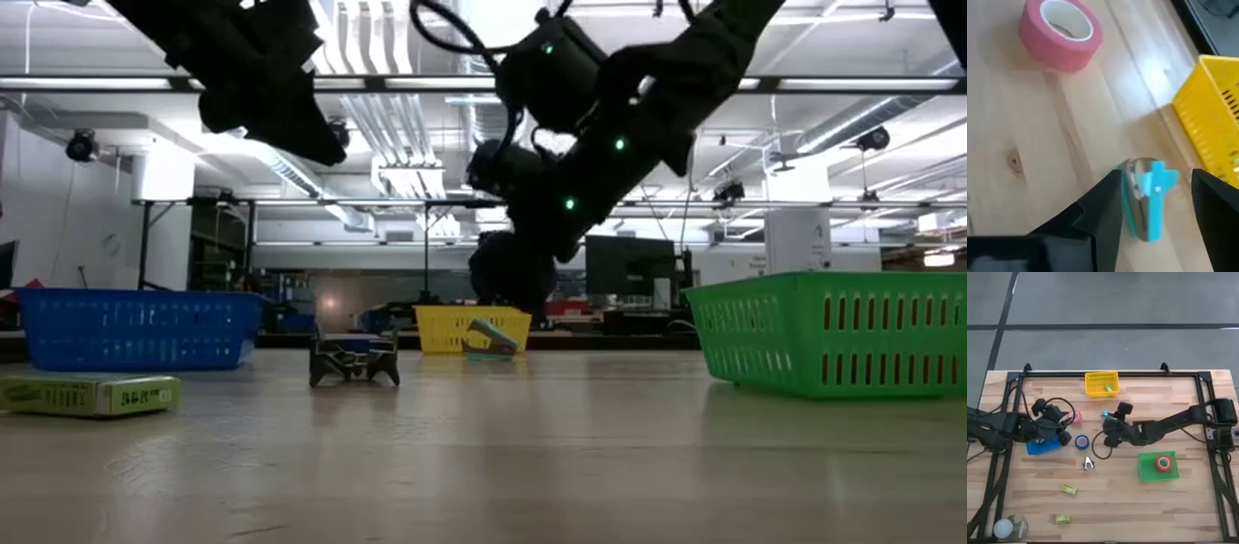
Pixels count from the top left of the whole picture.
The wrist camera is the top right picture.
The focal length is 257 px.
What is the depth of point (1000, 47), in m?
0.179
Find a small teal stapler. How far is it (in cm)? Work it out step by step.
Position in the image: (1148, 199)
Edges: (1149, 158), (1149, 241)
Size in the image = 241 - 158 = 83 px
True size: about 5.3 cm
Depth = focal length * true size / size in the image = 257 * 5.3 / 83 = 16.4 cm
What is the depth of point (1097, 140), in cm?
19.3
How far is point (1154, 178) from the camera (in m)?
0.161
